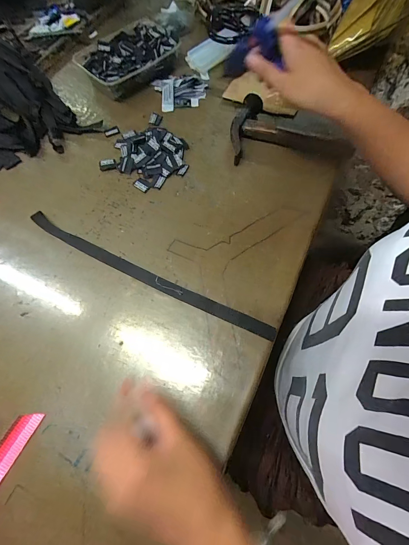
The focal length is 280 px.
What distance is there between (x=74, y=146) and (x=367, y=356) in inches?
19.28

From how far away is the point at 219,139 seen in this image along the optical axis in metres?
0.44

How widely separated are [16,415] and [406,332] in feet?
1.20

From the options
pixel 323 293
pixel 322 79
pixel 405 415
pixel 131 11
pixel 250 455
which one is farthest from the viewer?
pixel 131 11

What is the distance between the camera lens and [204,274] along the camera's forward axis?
352 mm

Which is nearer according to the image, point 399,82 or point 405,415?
point 405,415

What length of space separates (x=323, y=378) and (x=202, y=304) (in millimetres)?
159

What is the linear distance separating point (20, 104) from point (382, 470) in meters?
0.63

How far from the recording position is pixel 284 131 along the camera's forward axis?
42.0 cm

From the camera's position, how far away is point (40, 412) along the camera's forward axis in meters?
0.30

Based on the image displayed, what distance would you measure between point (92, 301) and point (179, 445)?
0.658 ft

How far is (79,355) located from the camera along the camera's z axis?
318 mm

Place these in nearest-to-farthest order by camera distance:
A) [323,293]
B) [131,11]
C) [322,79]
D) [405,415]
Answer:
1. [405,415]
2. [322,79]
3. [323,293]
4. [131,11]

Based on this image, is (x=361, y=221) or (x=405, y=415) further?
(x=361, y=221)

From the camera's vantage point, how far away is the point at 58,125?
1.490 ft

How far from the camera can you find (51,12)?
58.7 centimetres

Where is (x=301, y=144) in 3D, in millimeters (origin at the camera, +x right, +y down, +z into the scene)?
(147, -194, 420)

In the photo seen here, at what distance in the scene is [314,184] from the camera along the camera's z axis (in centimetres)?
40.0

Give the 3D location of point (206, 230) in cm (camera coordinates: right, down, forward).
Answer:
(0.3, -5.7, 37.8)

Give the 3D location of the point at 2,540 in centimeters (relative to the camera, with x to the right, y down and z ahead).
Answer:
(-18.6, 24.6, 25.4)

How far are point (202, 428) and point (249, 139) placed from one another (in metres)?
0.41

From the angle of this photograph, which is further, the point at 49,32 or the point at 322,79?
the point at 49,32

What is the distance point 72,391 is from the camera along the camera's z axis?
0.30 m
